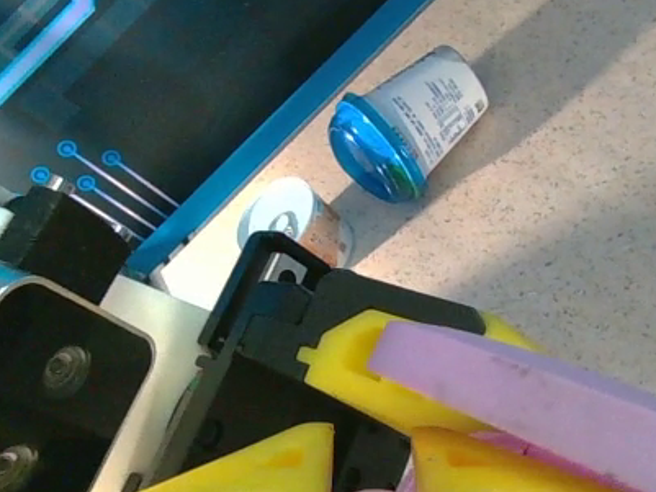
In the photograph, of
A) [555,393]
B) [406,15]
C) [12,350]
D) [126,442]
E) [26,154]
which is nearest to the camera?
[555,393]

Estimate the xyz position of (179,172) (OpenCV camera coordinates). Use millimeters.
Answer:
(-159, -80, 697)

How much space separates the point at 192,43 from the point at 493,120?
304mm

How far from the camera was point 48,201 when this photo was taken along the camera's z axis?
4.69 inches

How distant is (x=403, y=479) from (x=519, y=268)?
281 millimetres

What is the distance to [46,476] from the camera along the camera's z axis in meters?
0.116

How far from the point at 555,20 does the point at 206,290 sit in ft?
1.294

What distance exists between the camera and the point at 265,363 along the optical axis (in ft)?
0.459

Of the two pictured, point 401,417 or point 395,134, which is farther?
point 395,134

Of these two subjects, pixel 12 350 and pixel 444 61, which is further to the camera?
pixel 444 61

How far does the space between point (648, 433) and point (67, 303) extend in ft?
0.295

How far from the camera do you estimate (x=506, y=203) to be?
0.467 meters

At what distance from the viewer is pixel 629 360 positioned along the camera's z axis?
36.6 cm

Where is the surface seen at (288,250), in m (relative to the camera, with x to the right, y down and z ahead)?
(-0.010, 0.001, 0.170)

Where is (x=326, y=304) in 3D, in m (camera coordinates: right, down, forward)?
(0.000, 0.013, 0.140)

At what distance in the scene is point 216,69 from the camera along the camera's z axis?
0.650 meters

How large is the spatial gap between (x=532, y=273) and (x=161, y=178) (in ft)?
1.381

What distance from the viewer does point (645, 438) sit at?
62 millimetres

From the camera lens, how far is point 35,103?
23.29 inches

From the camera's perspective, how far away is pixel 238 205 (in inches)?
25.67

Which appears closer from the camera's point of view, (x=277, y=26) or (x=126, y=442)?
(x=126, y=442)

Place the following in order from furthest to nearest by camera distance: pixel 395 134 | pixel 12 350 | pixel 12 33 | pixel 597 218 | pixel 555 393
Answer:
pixel 12 33
pixel 395 134
pixel 597 218
pixel 12 350
pixel 555 393

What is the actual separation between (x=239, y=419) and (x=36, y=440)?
4.7 centimetres
